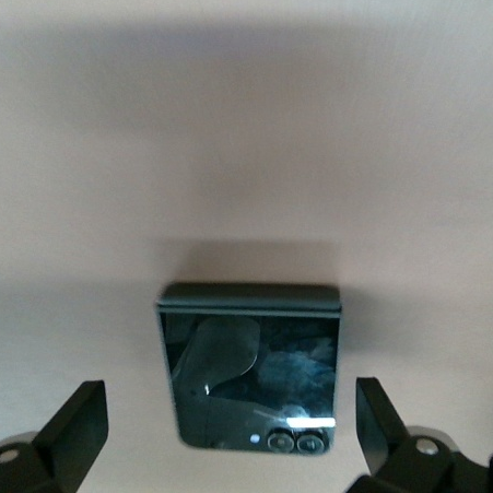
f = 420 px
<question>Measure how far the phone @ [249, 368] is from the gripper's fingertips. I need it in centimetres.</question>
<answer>About 1.0 cm.</answer>
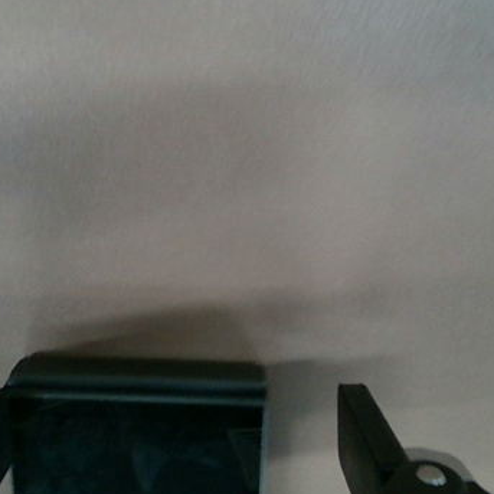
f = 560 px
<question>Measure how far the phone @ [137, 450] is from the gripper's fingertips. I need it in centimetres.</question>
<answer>About 2.0 cm.</answer>
